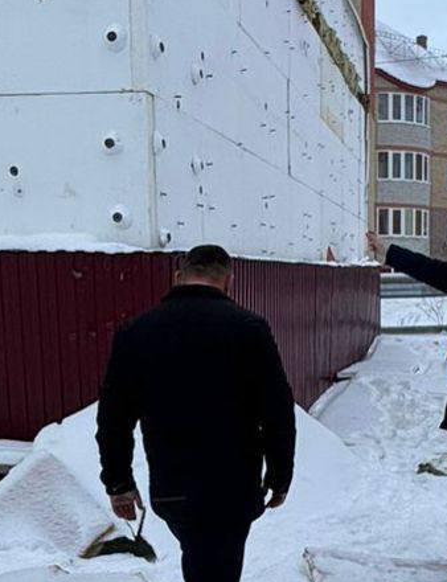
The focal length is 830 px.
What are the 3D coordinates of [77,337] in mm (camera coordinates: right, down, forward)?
(-933, 303, 5365)

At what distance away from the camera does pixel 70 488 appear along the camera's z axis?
4723mm

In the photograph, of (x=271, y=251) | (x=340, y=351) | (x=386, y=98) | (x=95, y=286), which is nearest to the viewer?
(x=95, y=286)

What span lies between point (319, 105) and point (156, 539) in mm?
8169

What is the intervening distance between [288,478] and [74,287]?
2.86 m

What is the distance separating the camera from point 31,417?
550 centimetres

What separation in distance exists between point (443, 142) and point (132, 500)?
43.7m

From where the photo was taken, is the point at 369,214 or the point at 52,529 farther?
the point at 369,214

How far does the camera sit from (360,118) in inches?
644

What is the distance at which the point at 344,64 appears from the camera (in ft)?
45.4

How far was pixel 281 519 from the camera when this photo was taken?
16.9ft

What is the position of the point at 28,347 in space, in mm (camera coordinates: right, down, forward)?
(-1265, 368, 5460)

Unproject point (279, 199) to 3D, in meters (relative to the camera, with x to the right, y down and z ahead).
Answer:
(0.61, -0.98, 8.99)

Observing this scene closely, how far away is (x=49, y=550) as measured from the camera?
4524 mm

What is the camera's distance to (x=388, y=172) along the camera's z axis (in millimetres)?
40407

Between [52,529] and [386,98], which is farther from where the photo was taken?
[386,98]

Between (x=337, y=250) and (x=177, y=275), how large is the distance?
10232 mm

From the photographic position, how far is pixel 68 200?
18.0 feet

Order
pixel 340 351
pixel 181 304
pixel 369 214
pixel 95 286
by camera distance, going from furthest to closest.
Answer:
1. pixel 369 214
2. pixel 340 351
3. pixel 95 286
4. pixel 181 304

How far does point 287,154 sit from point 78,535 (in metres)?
5.90

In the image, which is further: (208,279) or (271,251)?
(271,251)

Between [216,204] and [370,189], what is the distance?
491 inches

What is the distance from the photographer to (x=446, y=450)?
23.3 ft
